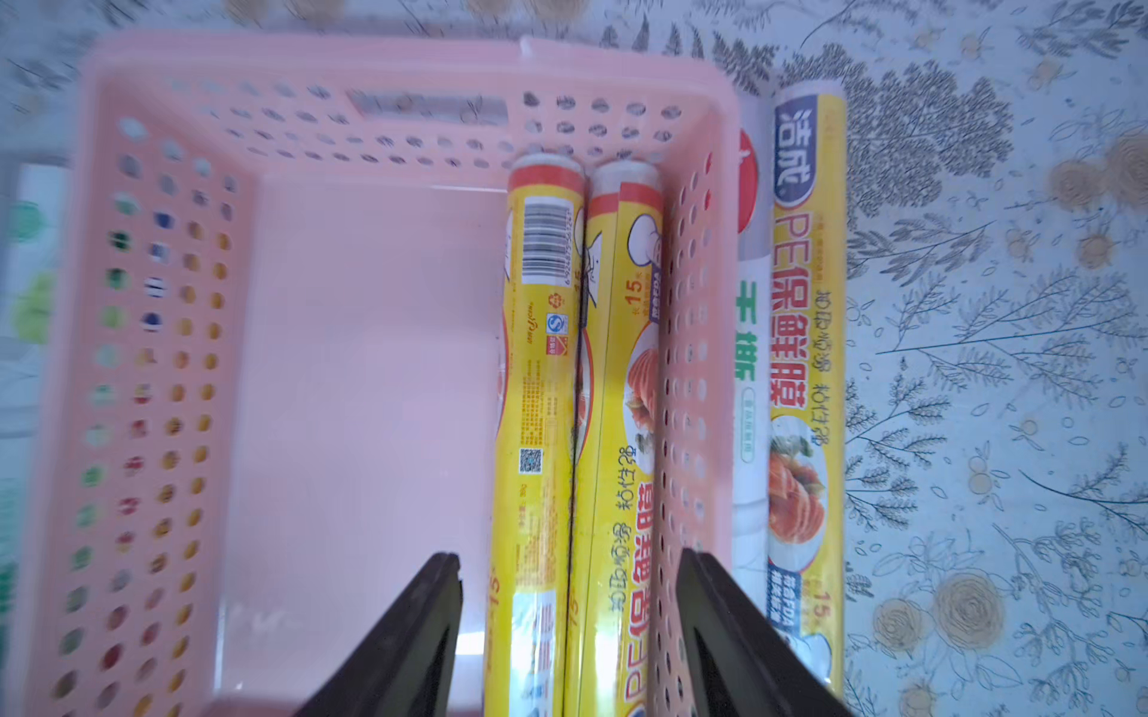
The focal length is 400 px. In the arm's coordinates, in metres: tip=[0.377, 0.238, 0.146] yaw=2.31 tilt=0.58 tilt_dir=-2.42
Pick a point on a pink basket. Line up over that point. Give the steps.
Pink basket: at (269, 441)
Spot straight below the gripper: (565, 495)
Error right in the picture ≈ -0.161 m
Error up in the picture ≈ 0.017 m
Picture right, in the arm's axes = (cos(yaw), sin(yaw)) = (cos(2.31), sin(2.31)) = (-0.674, 0.739)
Picture up, in the arm's axes = (-sin(yaw), cos(yaw)) = (-0.739, -0.674)
Move = error right × picture right + error up × picture up = -0.161 × (-0.674, 0.739) + 0.017 × (-0.739, -0.674) = (0.096, -0.130) m
Target = tip + move = (0.377, 0.238) + (0.096, -0.130) = (0.473, 0.108) m
Length of the move = √(0.096² + (-0.130)²) = 0.162 m
Lined up before the move (within 0.02 m)? 0.162 ≥ 0.02, so no
